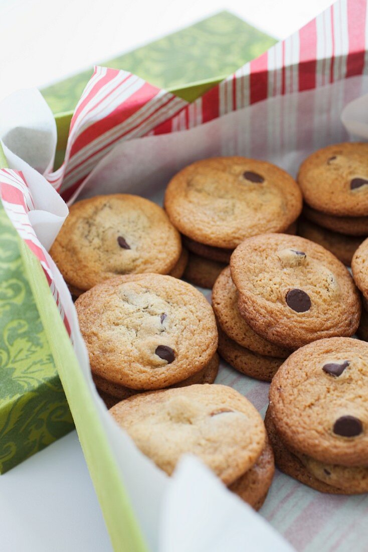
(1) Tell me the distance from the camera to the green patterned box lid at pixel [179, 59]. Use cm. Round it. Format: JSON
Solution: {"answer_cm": 63}
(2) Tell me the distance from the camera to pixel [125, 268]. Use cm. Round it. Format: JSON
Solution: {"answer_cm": 50}
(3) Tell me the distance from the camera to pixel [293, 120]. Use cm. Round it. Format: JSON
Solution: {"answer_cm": 57}
